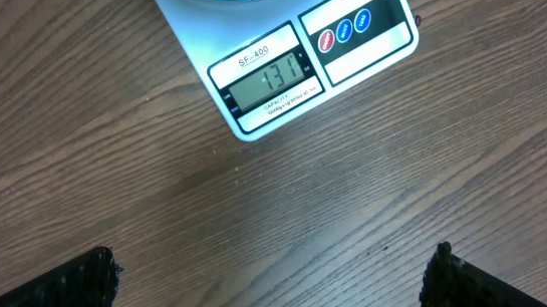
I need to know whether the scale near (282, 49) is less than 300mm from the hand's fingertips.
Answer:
Yes.
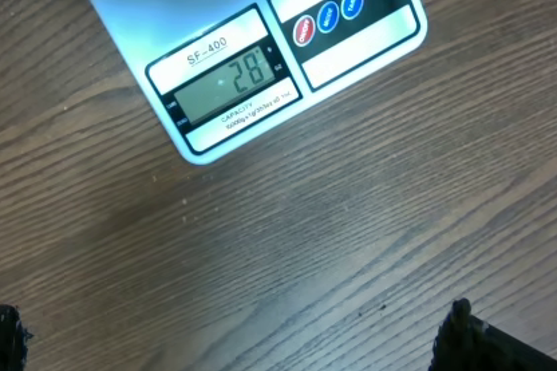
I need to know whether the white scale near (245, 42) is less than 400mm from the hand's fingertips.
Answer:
Yes.
